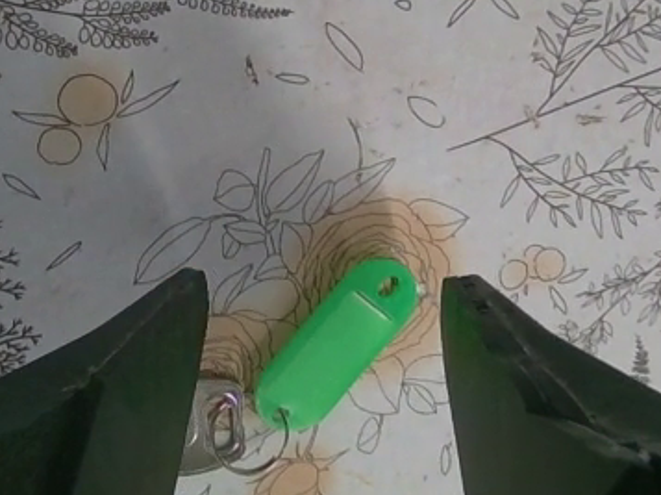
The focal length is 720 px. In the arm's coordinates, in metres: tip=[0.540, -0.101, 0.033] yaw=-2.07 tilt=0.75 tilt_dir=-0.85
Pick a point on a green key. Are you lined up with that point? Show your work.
Green key: at (373, 303)
Where the gripper would land if lowered vertically: (296, 264)
Gap right in the image: about 0.017 m
Gap up in the image: about -0.010 m
Image right, in the arm's axes = (cos(yaw), sin(yaw)) = (cos(-2.07), sin(-2.07)) = (-0.479, -0.878)
Image up, in the arm's axes = (-sin(yaw), cos(yaw)) = (0.878, -0.479)
Move = gap right * image right + gap up * image up = 0.017 * (-0.479, -0.878) + (-0.010) * (0.878, -0.479) = (-0.017, -0.010) m
Target = tip + move = (0.540, -0.101) + (-0.017, -0.010) = (0.523, -0.111) m
Distance to move = sqrt((-0.017)^2 + (-0.010)^2) = 0.01972 m
Lined up (within 0.02 m)? 0.01972 < 0.02, so yes
